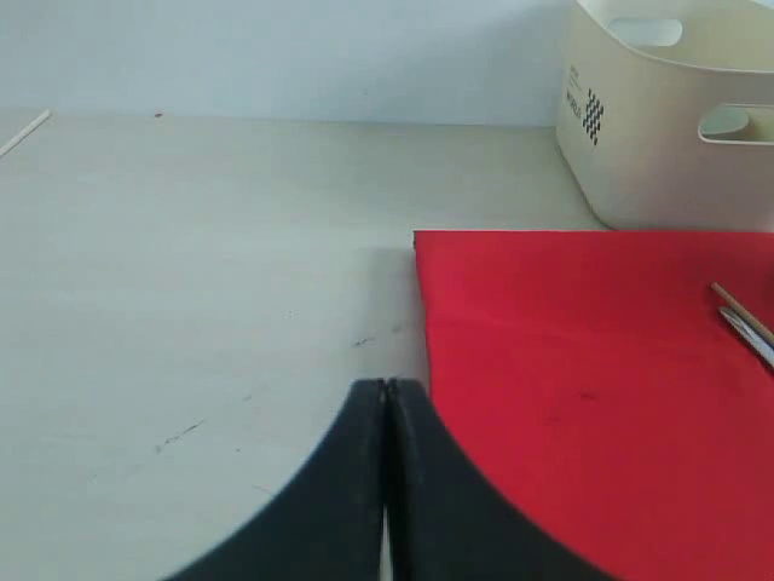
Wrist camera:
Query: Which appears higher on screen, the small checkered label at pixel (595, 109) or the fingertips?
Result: The small checkered label at pixel (595, 109)
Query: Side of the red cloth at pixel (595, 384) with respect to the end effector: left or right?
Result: right
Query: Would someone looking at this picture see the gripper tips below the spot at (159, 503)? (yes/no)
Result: No
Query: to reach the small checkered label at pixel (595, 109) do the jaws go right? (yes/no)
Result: Yes
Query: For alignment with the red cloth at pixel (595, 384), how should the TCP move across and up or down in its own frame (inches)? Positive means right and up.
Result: (4.7, -4.4)
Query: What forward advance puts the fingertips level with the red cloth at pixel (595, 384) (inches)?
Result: 7.7
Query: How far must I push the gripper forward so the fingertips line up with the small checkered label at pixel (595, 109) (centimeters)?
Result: 41.2
